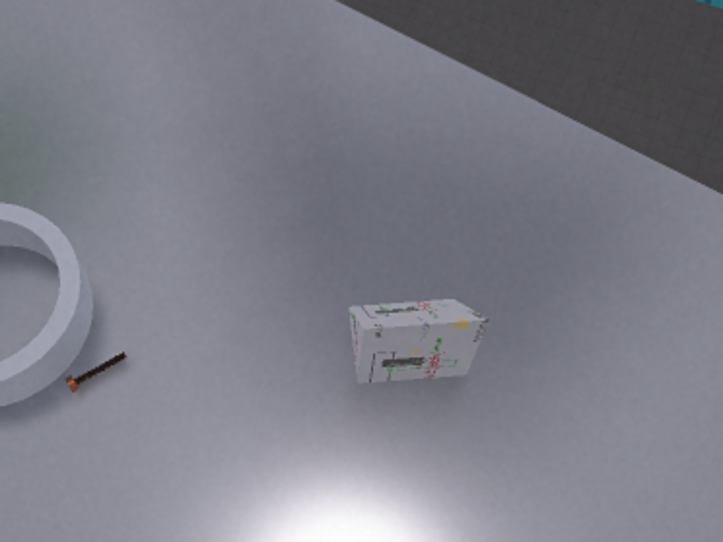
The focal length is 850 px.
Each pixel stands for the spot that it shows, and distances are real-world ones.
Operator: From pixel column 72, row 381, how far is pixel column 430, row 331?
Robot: About 16.0 cm
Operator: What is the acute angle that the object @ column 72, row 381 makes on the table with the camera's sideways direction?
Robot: About 34 degrees
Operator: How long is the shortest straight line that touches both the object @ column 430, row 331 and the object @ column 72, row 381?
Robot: About 10.3 cm
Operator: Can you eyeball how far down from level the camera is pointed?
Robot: About 60 degrees
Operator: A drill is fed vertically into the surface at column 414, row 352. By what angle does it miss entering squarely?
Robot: About 90 degrees
